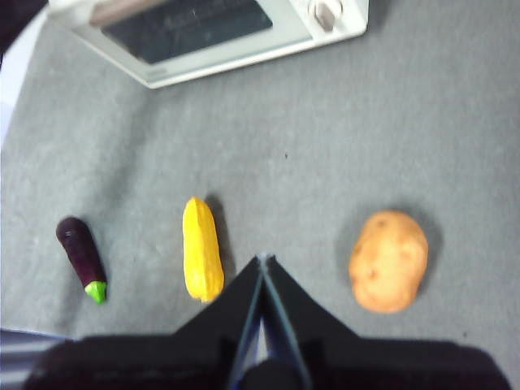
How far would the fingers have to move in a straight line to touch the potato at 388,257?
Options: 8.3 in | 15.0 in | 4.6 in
8.3 in
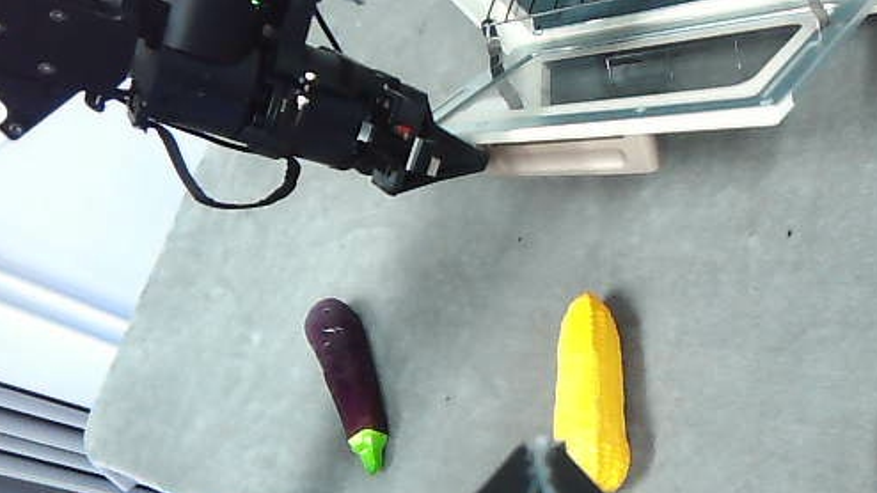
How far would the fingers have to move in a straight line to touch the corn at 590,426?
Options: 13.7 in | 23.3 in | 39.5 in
13.7 in
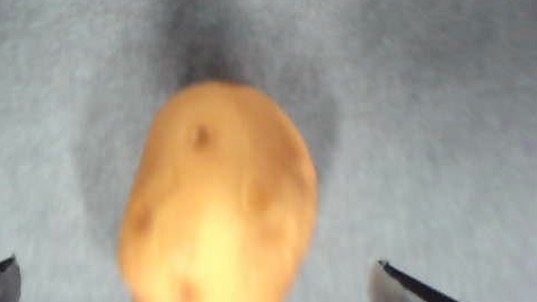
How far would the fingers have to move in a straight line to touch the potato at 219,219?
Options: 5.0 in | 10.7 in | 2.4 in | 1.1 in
1.1 in
